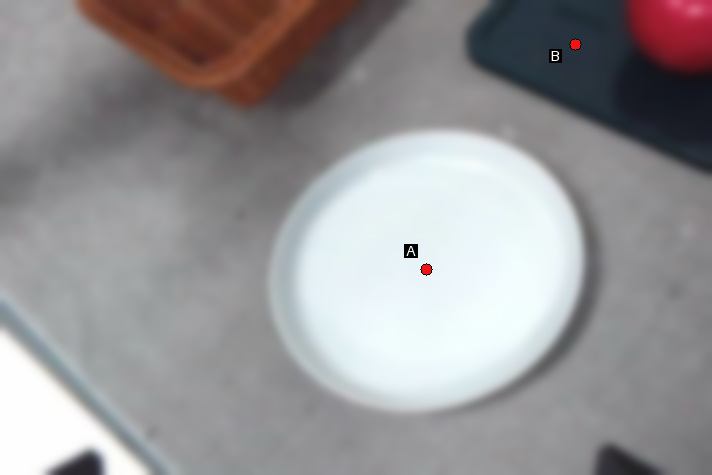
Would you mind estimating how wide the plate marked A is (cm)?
around 18.5 cm

